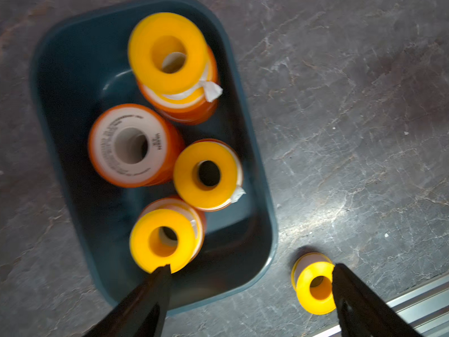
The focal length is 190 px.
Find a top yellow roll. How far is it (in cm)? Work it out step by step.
Location: (165, 34)
Endpoints: (145, 85), (189, 20)
Apparent size = √((189 − 145)² + (85 − 20)²) = 78 px
True size ≈ 5.8 cm
Distance from the camera = focal length × true size ÷ apparent size = 190 × 5.8 ÷ 78 = 14.1 cm
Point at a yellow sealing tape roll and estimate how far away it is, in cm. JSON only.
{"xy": [313, 267], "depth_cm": 21.8}
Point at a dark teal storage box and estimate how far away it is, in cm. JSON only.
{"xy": [81, 75], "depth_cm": 18.4}
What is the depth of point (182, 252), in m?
0.178
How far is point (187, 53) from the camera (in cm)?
14.8
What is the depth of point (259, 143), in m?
0.230
